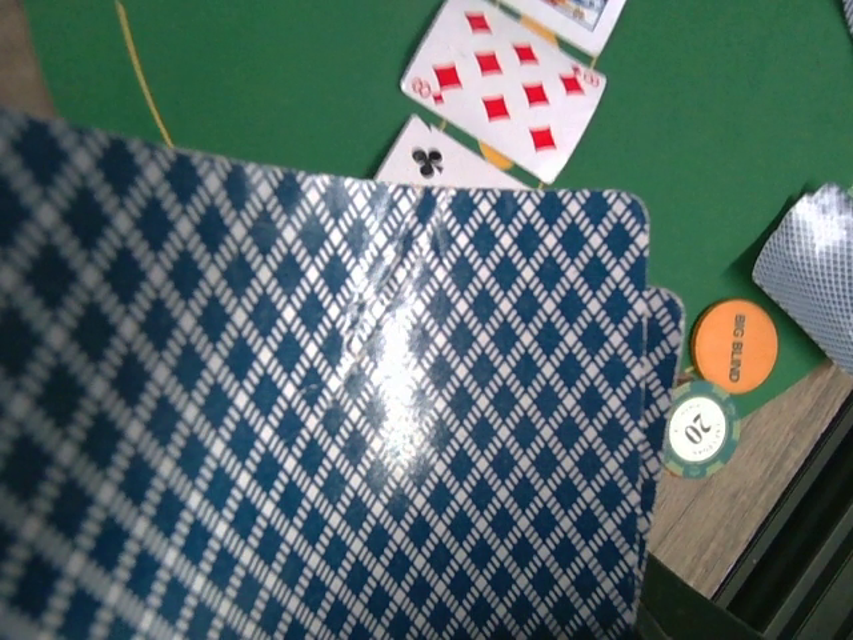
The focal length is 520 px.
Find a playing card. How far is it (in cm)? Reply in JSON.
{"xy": [484, 72], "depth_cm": 23.9}
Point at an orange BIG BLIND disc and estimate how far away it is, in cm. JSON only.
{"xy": [736, 340], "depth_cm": 26.7}
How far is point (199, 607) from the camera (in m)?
0.05
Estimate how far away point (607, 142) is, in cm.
25.7
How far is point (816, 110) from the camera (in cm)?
27.6
